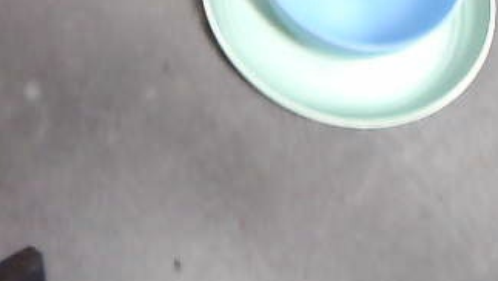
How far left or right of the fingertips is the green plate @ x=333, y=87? Right by 1.7 centimeters
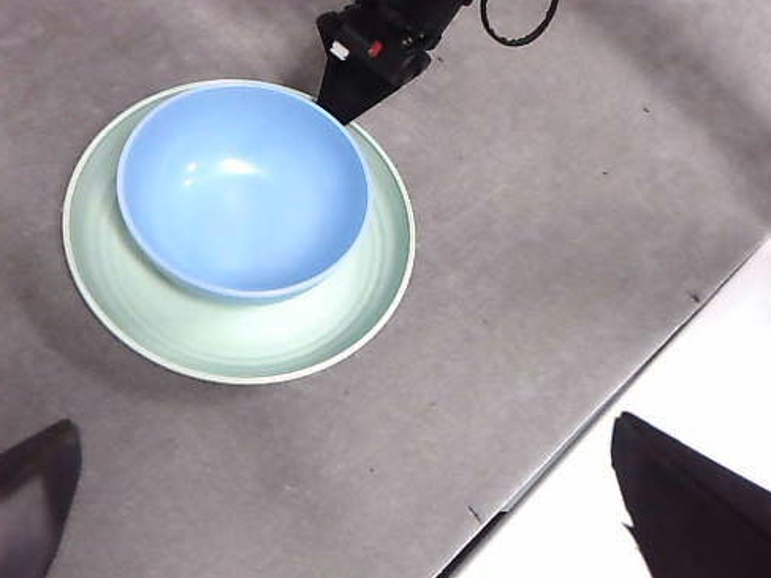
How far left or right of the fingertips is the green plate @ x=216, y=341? Left by 7.4 centimeters
